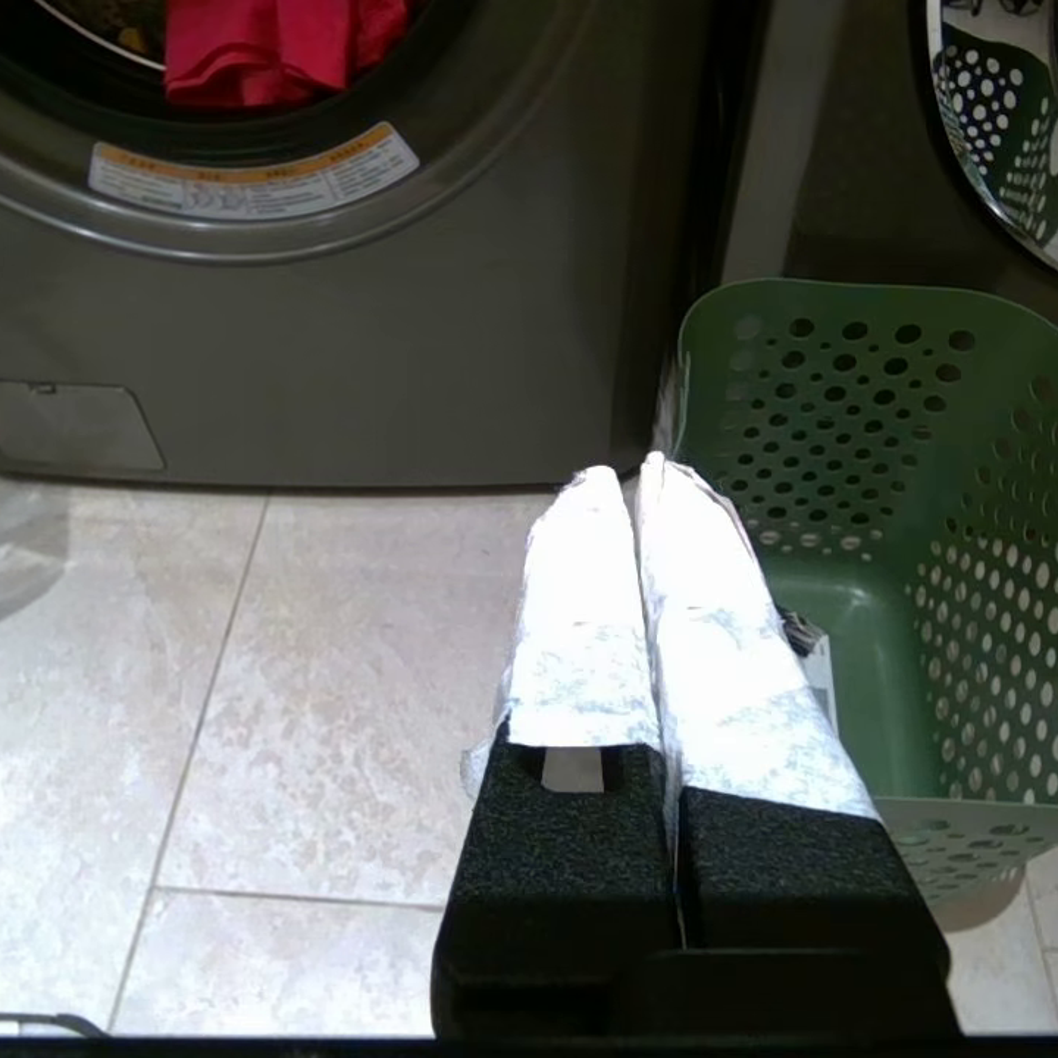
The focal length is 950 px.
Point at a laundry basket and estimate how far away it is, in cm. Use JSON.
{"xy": [904, 423], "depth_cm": 75.3}
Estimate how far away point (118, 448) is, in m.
0.900
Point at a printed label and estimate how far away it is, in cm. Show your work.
Location: (290, 188)
Endpoints: (93, 188), (417, 164)
Span in the image = √((417 − 93)² + (188 − 164)²) = 325 px
Real span ≈ 24.5 cm
Distance = focal length × real span / span in the image = 950 × 24.5 / 325 = 71.6 cm
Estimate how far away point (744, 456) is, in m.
0.796
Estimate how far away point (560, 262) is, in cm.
73.1
